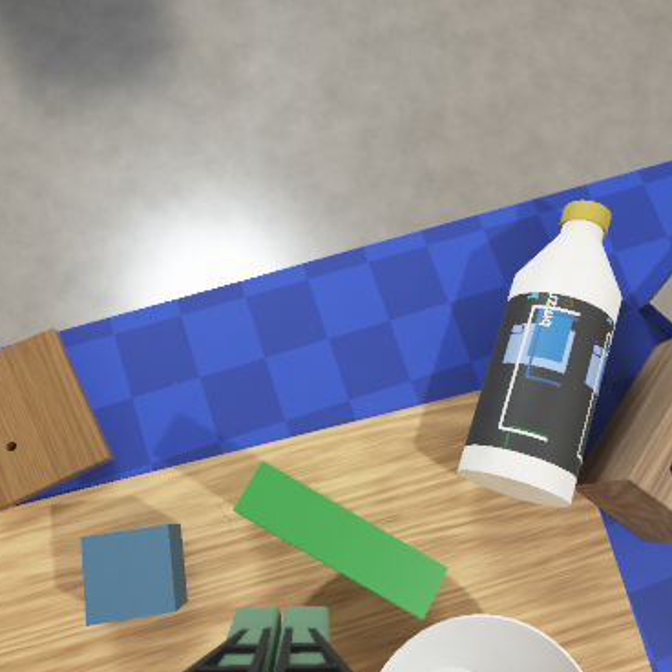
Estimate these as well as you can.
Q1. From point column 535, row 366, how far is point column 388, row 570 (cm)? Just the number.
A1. 14

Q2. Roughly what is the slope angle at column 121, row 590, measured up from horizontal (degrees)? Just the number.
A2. 0

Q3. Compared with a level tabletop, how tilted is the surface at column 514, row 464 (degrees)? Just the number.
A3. 22

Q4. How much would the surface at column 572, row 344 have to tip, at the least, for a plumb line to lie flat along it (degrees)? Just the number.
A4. 88

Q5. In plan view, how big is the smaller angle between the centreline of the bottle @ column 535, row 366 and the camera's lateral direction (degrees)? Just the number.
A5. 71

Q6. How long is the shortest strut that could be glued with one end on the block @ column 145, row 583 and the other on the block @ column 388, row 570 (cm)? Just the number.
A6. 4

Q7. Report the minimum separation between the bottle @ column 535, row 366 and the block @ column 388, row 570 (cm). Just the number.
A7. 6

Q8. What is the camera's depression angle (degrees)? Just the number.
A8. 73

